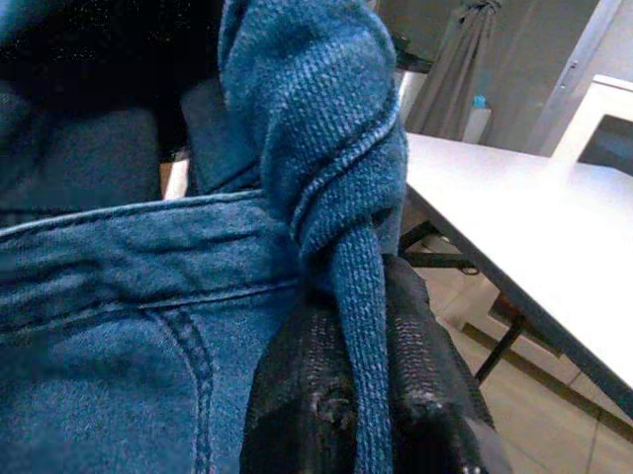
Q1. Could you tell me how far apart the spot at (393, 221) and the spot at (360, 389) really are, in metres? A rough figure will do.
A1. about 0.03 metres

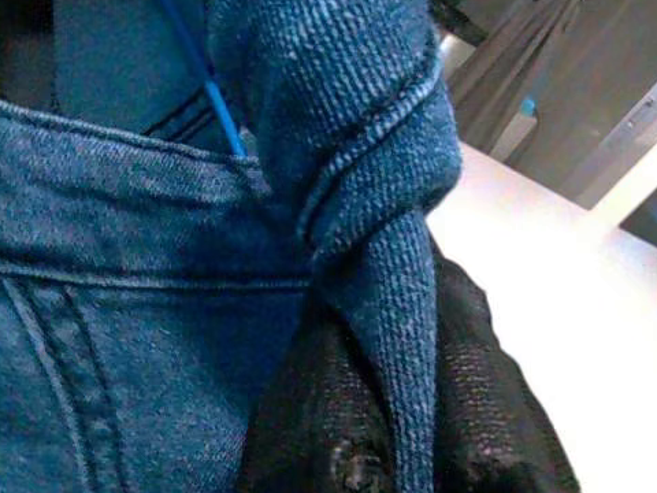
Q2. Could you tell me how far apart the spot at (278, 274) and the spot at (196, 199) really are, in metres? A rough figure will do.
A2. about 0.02 metres

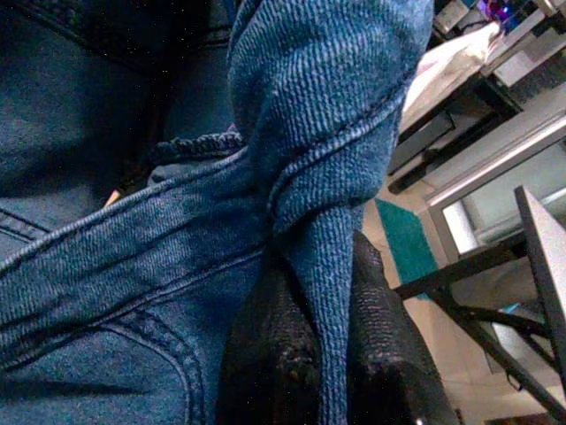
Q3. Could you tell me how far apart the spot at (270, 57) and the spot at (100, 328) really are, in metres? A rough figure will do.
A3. about 0.08 metres

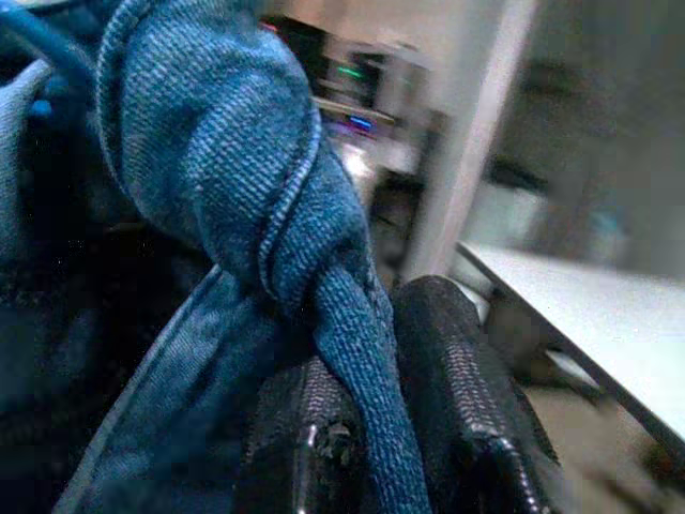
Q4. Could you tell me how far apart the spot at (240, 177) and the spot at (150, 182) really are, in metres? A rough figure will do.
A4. about 0.02 metres

